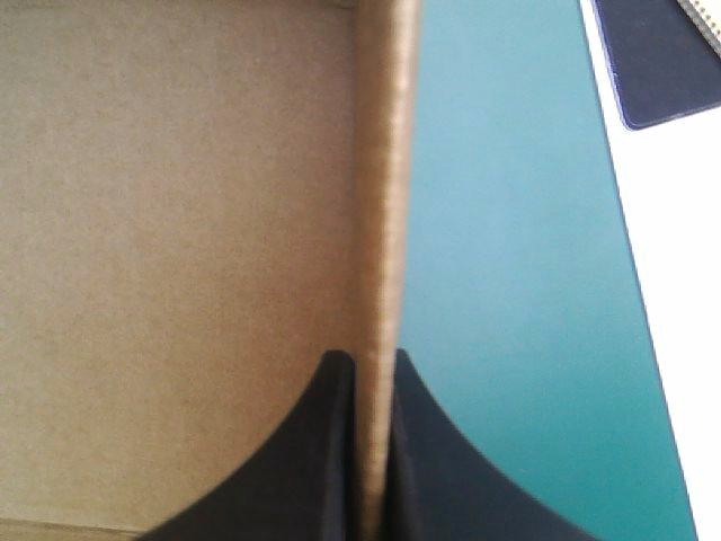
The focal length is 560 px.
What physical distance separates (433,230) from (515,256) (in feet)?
0.14

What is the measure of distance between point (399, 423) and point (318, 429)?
0.042 feet

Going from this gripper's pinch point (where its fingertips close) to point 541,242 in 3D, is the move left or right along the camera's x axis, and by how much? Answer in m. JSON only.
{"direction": "right", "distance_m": 0.084}

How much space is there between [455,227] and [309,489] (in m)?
0.20

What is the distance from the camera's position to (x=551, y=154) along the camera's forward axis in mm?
263

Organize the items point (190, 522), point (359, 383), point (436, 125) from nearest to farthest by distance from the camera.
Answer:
point (190, 522) → point (359, 383) → point (436, 125)

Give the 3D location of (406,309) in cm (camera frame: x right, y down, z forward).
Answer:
(2.1, 2.9, 25.1)

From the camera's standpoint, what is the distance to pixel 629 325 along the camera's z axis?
268 mm

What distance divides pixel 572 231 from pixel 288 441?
21.6 centimetres

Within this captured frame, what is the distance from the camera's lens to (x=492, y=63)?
0.851 ft

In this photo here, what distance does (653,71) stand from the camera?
0.29 metres

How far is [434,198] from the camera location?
25.4 centimetres

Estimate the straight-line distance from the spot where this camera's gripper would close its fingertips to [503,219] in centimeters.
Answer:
15.8

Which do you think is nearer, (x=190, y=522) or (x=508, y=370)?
(x=190, y=522)

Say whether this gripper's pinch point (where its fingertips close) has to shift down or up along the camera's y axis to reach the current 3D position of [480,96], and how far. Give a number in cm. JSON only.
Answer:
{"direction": "up", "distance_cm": 10.1}

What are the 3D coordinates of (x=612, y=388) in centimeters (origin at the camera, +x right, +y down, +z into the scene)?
(12.0, 6.8, 26.6)

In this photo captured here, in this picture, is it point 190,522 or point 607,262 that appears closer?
point 190,522

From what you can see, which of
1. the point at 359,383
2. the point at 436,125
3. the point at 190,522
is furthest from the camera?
the point at 436,125

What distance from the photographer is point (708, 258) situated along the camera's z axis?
28.9cm

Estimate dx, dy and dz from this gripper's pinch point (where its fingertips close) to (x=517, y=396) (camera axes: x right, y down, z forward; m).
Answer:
(0.072, 0.038, 0.137)

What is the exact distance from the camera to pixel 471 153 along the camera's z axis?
257 millimetres

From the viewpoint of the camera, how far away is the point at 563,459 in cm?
26.2

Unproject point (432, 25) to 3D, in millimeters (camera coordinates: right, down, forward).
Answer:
(33, -100, 255)

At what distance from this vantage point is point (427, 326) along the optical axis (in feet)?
0.83

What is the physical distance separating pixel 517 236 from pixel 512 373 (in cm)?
6.4

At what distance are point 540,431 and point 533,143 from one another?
0.13m

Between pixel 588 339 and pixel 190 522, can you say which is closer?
pixel 190 522
